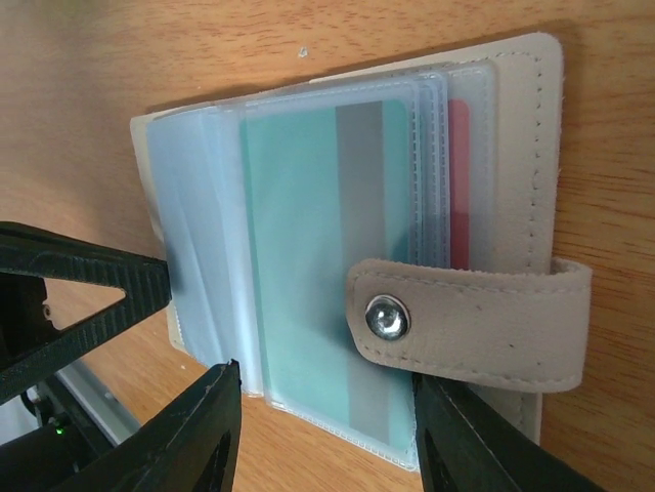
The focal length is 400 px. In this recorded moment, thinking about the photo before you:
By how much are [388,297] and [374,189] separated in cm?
2.5

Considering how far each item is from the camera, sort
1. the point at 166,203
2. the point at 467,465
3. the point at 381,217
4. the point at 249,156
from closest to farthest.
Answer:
the point at 467,465, the point at 381,217, the point at 249,156, the point at 166,203

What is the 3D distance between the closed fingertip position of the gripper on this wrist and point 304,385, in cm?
3.0

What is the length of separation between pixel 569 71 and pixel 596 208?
2.5 cm

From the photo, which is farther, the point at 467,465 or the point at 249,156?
the point at 249,156

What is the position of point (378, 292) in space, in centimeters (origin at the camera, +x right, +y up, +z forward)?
(1.1, -1.0, 8.4)

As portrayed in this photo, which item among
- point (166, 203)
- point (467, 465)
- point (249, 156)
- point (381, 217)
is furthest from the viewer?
point (166, 203)

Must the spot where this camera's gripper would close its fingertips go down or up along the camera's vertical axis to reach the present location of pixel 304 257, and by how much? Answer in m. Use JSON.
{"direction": "up", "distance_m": 0.030}

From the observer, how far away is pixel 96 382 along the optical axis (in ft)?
1.07

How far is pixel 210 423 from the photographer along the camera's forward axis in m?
0.08

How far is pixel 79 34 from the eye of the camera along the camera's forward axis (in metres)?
0.20

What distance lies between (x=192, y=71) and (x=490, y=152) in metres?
0.12

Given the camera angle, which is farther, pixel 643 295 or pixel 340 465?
pixel 340 465

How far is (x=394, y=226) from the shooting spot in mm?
89

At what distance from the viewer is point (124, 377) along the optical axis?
9.84 inches

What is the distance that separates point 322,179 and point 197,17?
8.4cm

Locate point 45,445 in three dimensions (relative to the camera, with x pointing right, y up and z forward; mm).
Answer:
(-203, -147, 290)

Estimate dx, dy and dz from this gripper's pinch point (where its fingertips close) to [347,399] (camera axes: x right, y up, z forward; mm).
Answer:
(6, -10, 17)

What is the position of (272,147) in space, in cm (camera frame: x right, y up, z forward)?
(-1.4, 2.7, 11.2)

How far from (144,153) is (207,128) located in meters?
0.06

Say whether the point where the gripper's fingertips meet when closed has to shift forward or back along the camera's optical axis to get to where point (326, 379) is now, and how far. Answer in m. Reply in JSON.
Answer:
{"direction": "forward", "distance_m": 0.020}

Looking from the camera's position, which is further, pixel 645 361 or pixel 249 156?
pixel 249 156

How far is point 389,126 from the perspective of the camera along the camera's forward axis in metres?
0.09

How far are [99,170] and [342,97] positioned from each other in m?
0.18

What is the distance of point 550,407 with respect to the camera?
85 mm

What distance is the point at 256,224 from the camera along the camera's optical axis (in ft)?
0.40

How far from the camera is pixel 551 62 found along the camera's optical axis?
69mm
